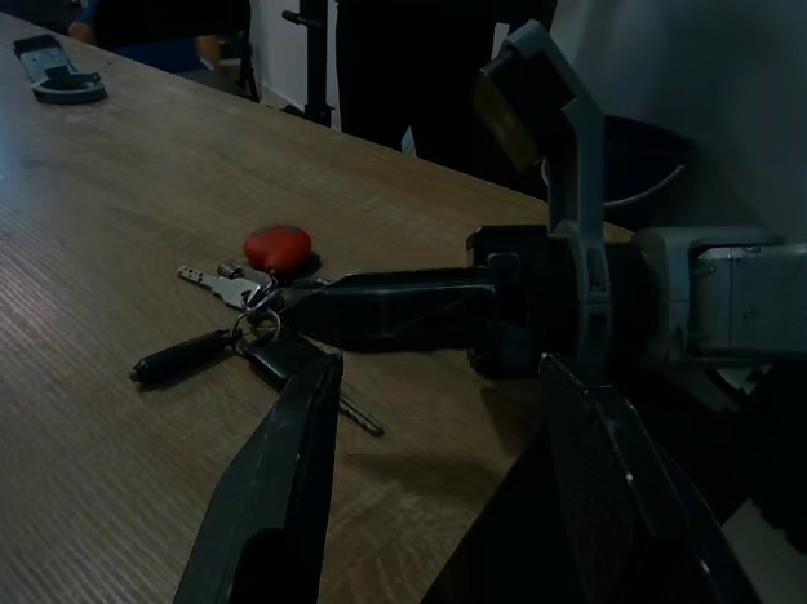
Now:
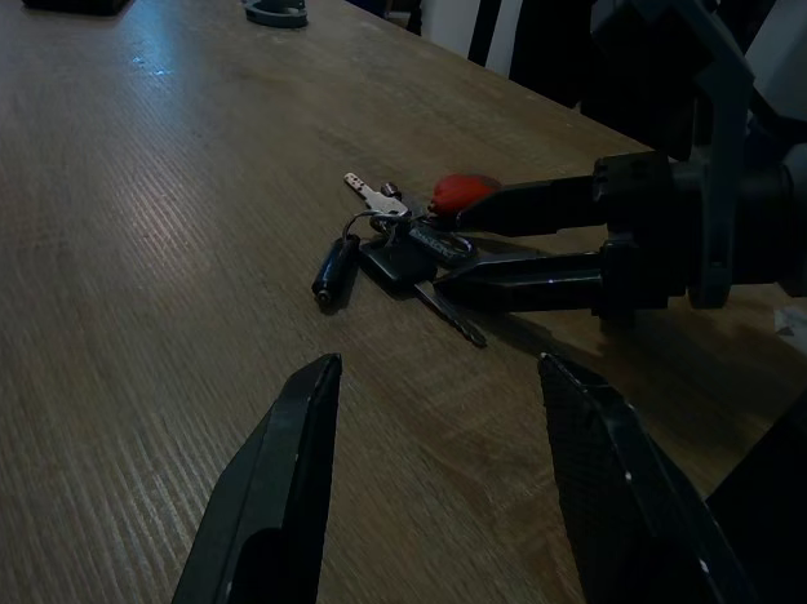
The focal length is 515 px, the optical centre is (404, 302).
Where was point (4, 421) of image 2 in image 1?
out of view
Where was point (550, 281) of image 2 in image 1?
moved
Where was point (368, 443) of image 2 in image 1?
[166, 529]
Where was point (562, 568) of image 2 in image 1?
[361, 599]
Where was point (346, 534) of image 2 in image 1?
out of view
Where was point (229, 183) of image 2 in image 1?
[12, 287]
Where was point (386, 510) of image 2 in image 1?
hidden
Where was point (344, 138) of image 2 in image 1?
[144, 214]
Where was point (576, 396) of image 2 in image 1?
on the gripper
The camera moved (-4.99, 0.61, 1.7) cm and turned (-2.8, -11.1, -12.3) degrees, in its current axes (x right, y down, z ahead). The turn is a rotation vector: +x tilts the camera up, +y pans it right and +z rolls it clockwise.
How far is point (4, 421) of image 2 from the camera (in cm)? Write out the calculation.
Same point in image 1: out of view, so can't triangulate
Depth: about 16.3 cm
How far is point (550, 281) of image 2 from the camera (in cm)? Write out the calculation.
Same point in image 1: it moved, so can't triangulate
Depth: about 21.3 cm
